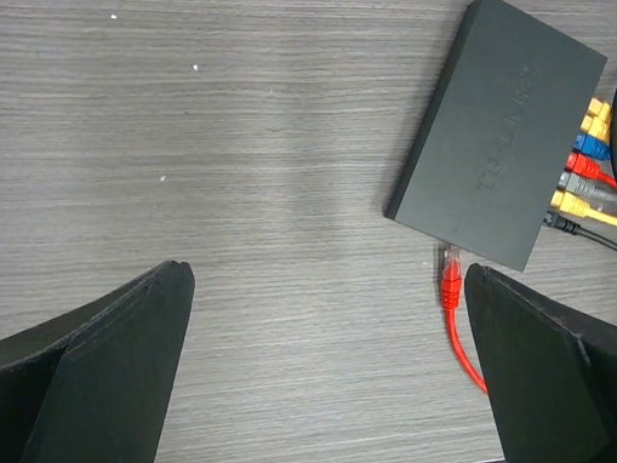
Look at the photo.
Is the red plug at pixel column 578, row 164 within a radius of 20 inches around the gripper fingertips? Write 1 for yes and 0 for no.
1

